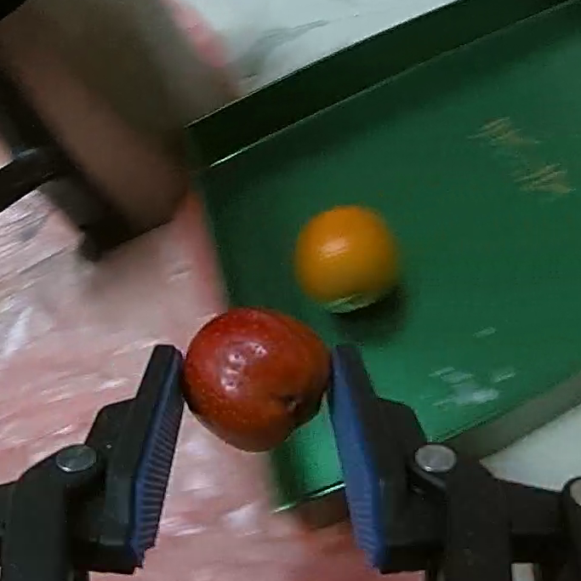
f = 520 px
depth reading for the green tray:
7.3 inches
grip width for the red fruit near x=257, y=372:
1.2 inches
